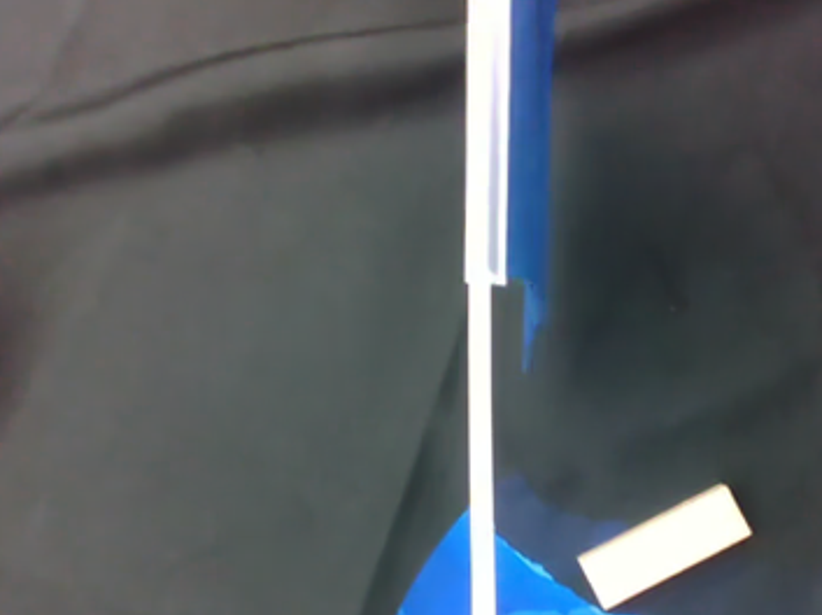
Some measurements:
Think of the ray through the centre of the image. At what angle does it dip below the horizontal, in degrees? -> 82
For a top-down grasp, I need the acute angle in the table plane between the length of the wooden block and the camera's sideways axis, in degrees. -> 26
